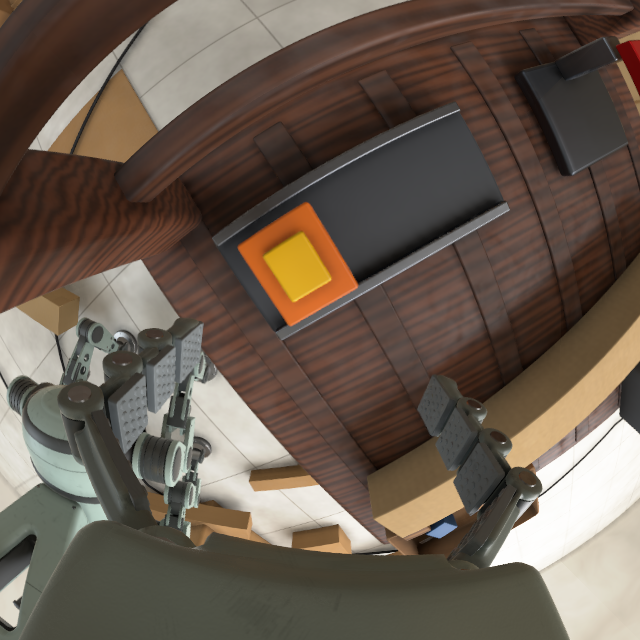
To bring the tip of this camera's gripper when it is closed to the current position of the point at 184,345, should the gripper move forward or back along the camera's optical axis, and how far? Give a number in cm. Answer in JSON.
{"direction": "back", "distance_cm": 2.8}

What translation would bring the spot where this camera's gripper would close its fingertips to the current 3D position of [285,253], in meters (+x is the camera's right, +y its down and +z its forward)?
(-0.018, -0.062, 0.024)

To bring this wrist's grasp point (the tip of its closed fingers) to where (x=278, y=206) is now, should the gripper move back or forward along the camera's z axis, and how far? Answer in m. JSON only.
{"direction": "forward", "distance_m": 0.076}

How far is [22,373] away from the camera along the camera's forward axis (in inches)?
35.95

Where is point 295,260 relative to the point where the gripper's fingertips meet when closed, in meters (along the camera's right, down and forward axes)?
(-0.012, -0.058, 0.025)

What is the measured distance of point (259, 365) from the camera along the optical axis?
0.306m

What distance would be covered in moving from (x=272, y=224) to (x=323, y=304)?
0.057 m

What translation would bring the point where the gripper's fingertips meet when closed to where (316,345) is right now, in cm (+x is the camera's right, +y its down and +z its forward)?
(-0.2, 0.1, 15.1)

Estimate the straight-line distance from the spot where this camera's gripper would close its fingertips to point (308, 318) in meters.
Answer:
0.105

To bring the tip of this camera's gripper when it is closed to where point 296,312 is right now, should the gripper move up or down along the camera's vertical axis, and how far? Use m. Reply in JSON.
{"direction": "up", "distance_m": 0.029}

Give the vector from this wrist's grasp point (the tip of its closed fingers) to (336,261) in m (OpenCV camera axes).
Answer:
(0.011, -0.058, 0.029)

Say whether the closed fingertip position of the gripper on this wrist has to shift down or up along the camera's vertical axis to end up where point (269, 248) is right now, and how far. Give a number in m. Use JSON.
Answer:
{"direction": "up", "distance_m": 0.066}

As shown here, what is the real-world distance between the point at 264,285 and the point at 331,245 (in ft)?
0.153

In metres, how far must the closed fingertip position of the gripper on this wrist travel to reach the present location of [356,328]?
0.150

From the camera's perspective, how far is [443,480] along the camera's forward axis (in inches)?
10.73

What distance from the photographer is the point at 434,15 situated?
4.17 inches

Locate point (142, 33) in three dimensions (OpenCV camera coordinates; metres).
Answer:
(-0.535, -0.863, 0.519)

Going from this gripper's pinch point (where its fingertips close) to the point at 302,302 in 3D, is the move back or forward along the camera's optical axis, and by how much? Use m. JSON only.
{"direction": "forward", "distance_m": 0.037}

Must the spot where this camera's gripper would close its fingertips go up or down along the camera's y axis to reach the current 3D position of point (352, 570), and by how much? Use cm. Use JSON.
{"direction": "down", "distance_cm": 1.6}

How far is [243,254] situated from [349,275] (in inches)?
2.53
